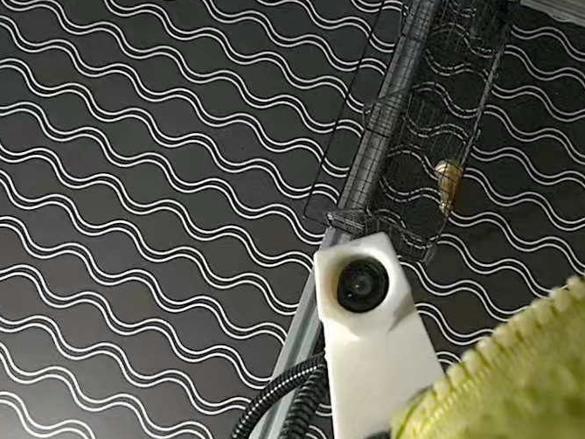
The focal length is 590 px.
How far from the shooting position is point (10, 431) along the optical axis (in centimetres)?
70.1

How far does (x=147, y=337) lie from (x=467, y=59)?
48.8 cm

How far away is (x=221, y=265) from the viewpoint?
70.4cm

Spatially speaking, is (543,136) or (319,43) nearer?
(543,136)

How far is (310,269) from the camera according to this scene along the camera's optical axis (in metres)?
0.688

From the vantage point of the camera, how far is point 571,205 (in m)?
0.666

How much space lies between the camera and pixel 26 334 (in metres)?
0.719

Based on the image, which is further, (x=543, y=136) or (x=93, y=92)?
(x=93, y=92)

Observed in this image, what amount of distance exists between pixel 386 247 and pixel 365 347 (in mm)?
37

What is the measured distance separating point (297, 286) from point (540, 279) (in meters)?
0.286

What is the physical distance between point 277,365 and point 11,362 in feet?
0.971

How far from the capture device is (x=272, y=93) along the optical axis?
73.9cm

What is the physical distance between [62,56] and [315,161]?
331 mm

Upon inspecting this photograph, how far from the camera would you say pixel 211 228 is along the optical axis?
71.5 centimetres

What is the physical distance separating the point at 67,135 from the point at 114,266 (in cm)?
16.0

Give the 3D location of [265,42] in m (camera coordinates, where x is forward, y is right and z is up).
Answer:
(0.755, -0.028, 0.207)

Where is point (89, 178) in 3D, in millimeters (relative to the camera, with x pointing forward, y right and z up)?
(745, -228, 44)

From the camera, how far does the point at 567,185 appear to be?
67.2 cm

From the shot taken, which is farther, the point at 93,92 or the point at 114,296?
the point at 93,92

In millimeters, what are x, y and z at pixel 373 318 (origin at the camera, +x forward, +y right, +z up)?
(221, 32, -35)

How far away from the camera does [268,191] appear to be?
28.11 inches
